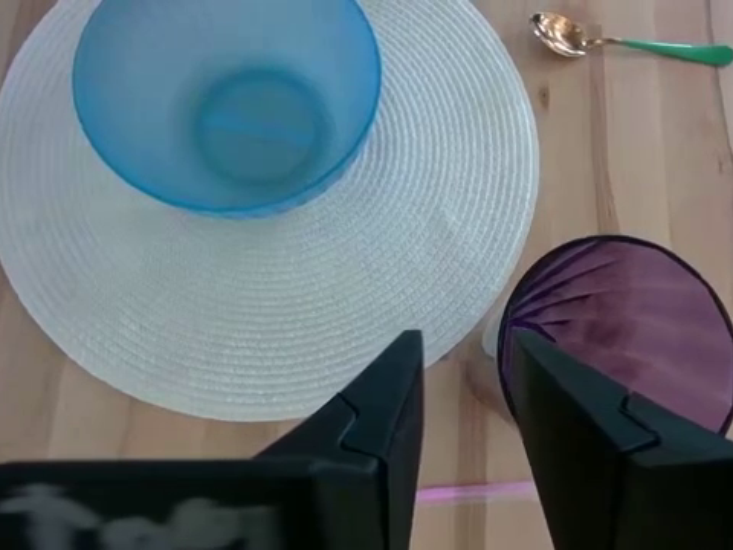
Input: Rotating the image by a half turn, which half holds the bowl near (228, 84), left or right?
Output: right
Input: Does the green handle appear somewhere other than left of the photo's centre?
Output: yes
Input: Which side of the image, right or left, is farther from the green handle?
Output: left
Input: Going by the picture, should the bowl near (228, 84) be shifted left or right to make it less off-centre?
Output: right
